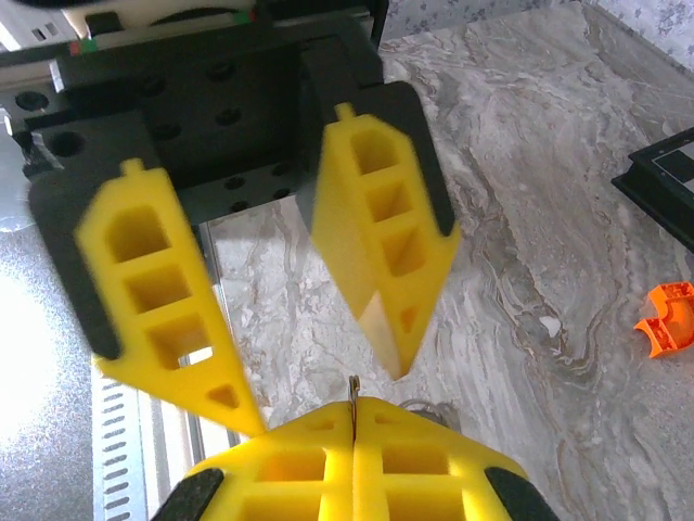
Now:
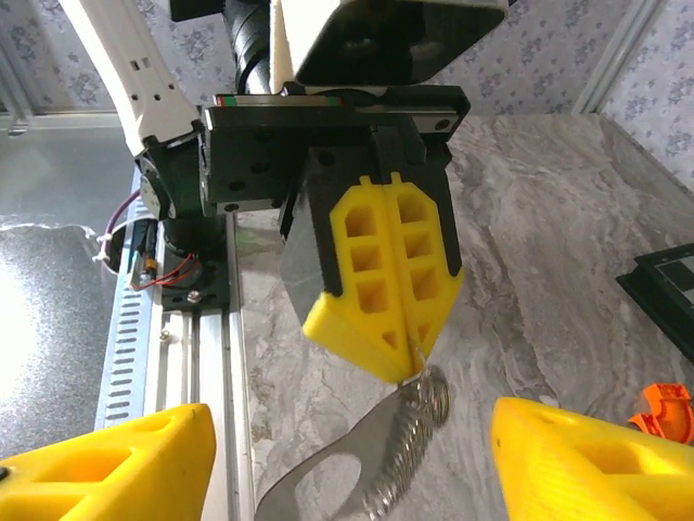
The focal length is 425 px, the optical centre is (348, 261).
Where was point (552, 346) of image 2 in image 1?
[548, 264]
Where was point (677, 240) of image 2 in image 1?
[675, 127]
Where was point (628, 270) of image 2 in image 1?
[624, 170]
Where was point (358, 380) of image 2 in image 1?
[350, 332]
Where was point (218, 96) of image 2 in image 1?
moved
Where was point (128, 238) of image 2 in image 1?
hidden
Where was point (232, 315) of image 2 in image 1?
[213, 288]
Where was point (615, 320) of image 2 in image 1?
[613, 226]
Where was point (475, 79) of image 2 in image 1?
out of view
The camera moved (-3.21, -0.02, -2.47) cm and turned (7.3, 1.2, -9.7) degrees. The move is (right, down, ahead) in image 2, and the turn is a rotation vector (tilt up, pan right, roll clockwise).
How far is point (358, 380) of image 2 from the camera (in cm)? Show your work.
In image 1: (350, 332)
Lens distortion: small
Without the rotation = (350, 332) rotated by (-7.3, -1.2, 9.7) degrees = (324, 387)
Parallax in x = 324 - 358 = -34 px
Pixels from centre = 324 - 348 = -24 px
Depth = (focal length * move right - pixels from centre * move ahead) / parallax = (425 * (-3.21) - (-24) * (-2.47)) / (-34) = (-1364.25 - 59.28) / (-34) = -1423.53 / (-34) = 41.9 cm
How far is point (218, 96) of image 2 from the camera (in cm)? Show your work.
In image 1: it moved, so can't triangulate
Depth by eye: about 12.7 cm
